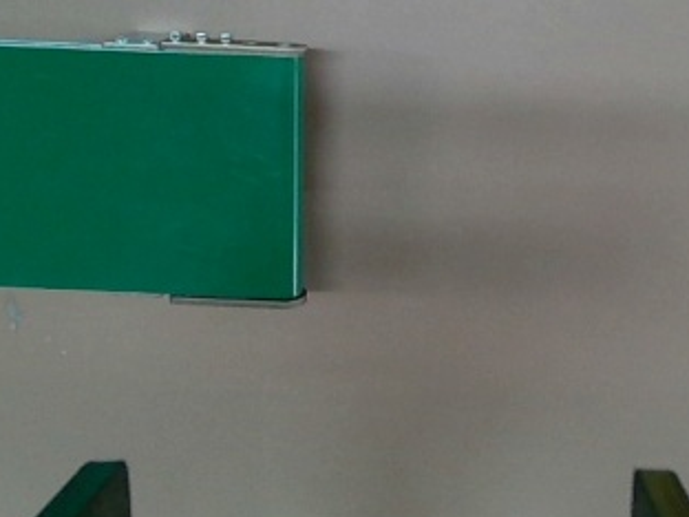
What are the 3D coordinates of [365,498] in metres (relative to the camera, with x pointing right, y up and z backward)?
(0.018, -0.181, -0.670)

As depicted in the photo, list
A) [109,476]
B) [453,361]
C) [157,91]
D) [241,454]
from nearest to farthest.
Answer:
[109,476] < [157,91] < [453,361] < [241,454]

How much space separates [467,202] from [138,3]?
0.818 feet

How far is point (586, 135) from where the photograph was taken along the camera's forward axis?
1.802 feet

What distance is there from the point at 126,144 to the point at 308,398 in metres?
0.235

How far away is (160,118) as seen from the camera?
507mm

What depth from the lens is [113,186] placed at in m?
0.524

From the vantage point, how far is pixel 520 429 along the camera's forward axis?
0.635m

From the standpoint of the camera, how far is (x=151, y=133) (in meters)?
0.511

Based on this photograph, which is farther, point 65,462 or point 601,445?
point 65,462

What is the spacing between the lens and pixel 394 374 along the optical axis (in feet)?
2.062

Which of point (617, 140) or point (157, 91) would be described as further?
point (617, 140)

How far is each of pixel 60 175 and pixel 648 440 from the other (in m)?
0.446

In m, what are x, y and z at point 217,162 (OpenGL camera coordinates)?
(-0.074, 0.058, -0.514)

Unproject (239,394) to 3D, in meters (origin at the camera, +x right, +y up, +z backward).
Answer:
(-0.074, -0.097, -0.648)

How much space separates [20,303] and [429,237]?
29.4cm

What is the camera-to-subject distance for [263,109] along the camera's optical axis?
501mm

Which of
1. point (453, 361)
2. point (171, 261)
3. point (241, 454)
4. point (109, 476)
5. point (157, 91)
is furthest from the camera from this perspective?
point (241, 454)

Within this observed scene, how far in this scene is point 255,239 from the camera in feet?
1.741

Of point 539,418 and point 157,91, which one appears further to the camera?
point 539,418

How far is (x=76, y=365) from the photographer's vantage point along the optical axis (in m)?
0.652

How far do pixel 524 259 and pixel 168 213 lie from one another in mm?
238

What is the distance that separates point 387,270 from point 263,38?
0.583 ft
